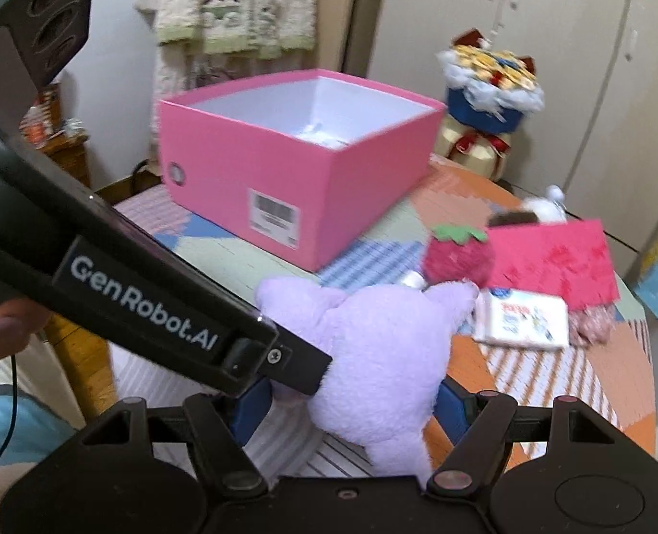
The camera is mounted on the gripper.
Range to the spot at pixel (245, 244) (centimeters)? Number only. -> 31.3
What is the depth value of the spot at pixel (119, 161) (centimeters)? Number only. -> 143.5
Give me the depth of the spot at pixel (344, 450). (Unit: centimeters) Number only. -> 18.0
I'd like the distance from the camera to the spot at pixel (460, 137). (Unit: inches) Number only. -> 31.7
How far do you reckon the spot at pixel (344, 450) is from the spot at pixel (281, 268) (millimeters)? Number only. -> 160
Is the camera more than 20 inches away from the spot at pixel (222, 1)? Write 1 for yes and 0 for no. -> 1
